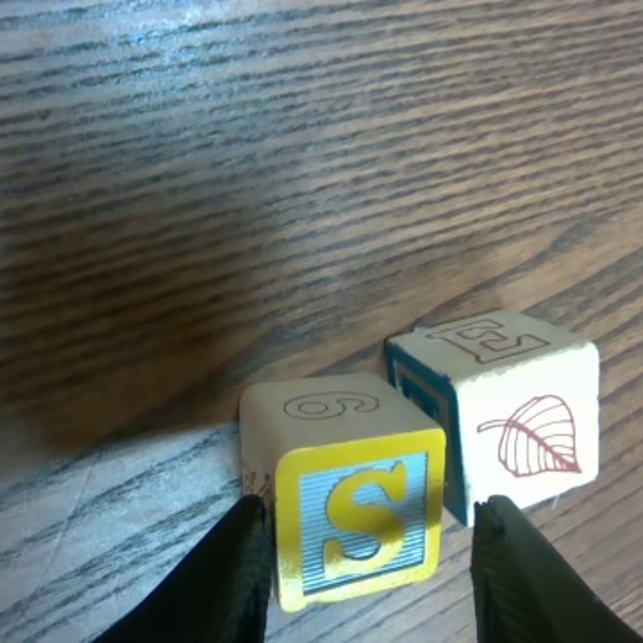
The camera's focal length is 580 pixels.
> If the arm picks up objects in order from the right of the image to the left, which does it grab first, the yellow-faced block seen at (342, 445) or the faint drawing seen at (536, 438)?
the faint drawing
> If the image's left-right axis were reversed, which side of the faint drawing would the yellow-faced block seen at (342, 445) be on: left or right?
right
